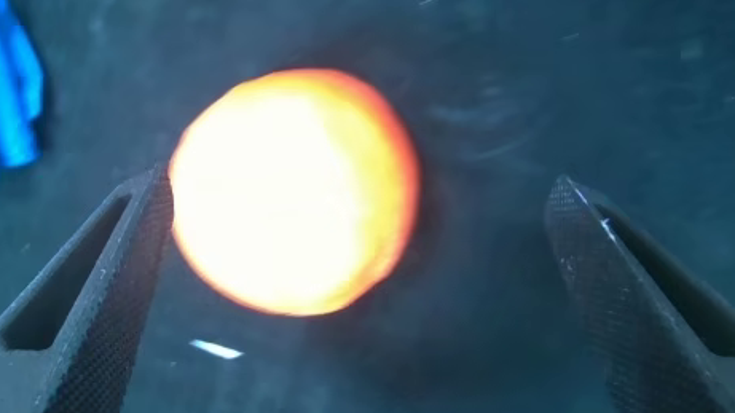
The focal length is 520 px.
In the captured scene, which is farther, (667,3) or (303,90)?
(667,3)

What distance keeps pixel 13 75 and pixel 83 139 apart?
3.1cm

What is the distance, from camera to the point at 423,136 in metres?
0.180

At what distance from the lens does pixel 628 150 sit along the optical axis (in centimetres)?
17.7

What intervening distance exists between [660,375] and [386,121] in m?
0.087

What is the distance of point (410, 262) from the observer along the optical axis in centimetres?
19.7

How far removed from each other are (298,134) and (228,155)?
0.020 meters

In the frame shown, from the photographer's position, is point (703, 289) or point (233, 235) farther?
point (233, 235)

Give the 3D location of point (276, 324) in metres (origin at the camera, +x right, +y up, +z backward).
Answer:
(-0.038, -0.049, -0.212)

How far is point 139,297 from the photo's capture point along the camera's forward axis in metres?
0.097

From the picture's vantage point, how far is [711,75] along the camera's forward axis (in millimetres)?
167

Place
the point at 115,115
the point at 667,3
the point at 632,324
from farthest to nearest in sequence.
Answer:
the point at 115,115 > the point at 667,3 > the point at 632,324

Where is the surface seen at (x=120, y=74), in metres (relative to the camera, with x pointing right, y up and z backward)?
(-0.088, 0.047, -0.177)

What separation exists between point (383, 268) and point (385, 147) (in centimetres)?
3.4

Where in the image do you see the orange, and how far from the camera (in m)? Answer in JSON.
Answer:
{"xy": [290, 185], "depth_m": 0.134}

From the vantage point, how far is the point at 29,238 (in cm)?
20.4

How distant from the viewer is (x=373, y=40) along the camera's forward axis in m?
0.169

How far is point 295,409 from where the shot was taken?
22.8cm
